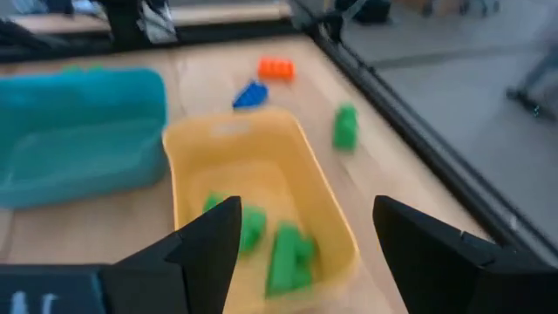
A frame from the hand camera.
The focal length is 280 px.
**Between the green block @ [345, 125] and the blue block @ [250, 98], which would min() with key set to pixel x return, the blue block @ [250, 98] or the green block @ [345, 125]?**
the blue block

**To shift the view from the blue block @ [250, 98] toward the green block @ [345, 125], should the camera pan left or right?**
right

